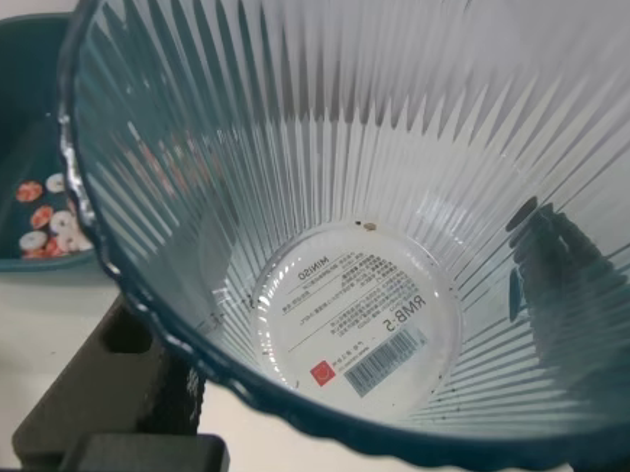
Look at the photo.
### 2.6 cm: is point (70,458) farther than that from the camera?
yep

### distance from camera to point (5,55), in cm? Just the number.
34.4

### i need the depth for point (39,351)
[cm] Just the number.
28.4

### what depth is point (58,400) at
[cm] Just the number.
7.2

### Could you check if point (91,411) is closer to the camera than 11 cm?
yep

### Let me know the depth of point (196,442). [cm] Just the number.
6.5

